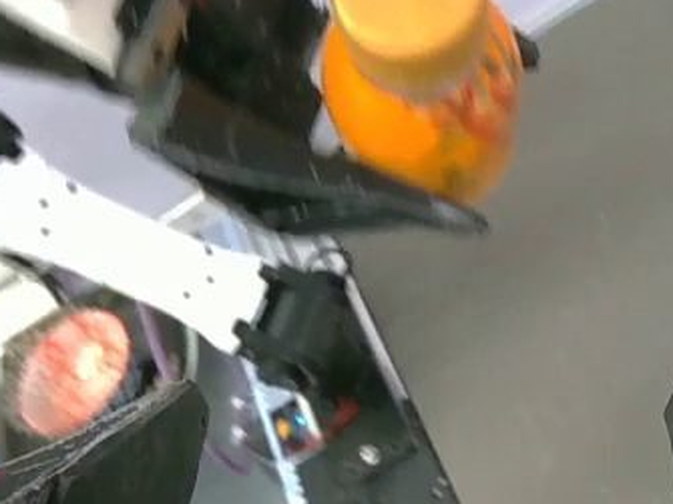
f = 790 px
how far is the hand from the squat orange bottle at (422, 67) at the finger tips
Report lengths in centimeters. Number only. 9.1
